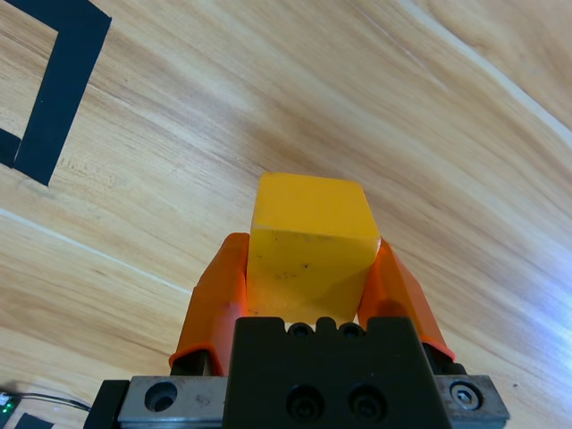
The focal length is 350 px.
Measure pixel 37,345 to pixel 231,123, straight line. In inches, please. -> 8.6 inches.
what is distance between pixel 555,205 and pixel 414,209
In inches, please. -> 3.9 inches.
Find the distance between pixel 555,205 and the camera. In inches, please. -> 9.2 inches.
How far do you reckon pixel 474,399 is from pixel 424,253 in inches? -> 6.9 inches.
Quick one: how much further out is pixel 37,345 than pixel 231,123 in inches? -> 2.3 inches.
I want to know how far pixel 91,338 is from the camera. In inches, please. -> 10.0 inches.
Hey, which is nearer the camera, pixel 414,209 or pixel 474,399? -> Pixel 474,399.
